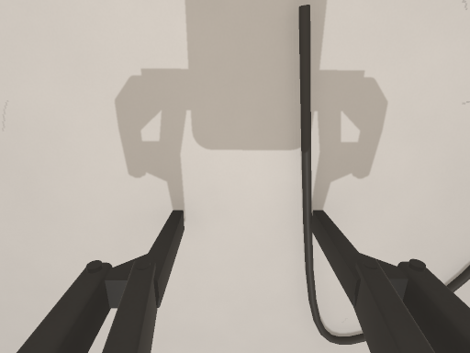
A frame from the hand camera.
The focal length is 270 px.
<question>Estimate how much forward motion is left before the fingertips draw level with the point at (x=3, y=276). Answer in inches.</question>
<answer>Roughly 0.2 in.</answer>
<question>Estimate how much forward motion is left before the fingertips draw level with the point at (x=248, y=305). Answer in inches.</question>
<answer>Roughly 0.2 in.</answer>
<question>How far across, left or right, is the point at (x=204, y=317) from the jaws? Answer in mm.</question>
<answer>Left by 24 mm.</answer>
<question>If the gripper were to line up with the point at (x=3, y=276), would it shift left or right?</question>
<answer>Left.</answer>
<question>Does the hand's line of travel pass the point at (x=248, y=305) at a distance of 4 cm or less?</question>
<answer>No.</answer>
